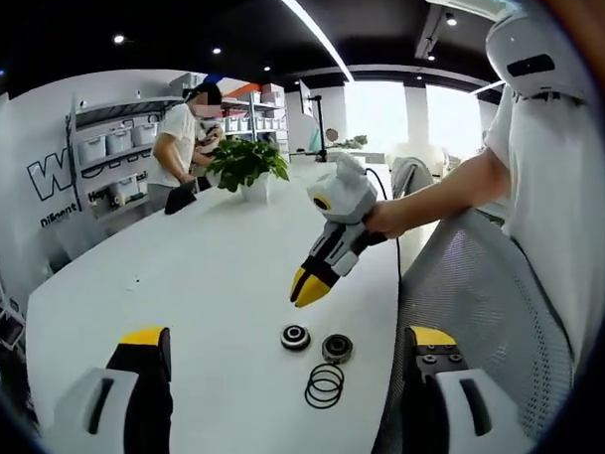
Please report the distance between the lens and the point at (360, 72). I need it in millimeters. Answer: The point at (360, 72) appears at a camera distance of 4261 millimeters.
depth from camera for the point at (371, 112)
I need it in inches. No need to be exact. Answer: In camera coordinates, the point at (371, 112) has a depth of 190 inches.
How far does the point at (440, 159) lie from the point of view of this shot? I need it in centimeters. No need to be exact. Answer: In this image, the depth of the point at (440, 159) is roughly 454 centimeters.
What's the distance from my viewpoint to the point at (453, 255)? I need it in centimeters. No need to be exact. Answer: The range from the camera to the point at (453, 255) is 26 centimeters.
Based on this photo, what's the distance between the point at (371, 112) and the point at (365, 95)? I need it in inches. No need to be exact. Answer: Measured in 3D, the distance from the point at (371, 112) to the point at (365, 95) is 20 inches.
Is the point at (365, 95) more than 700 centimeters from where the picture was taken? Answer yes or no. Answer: no
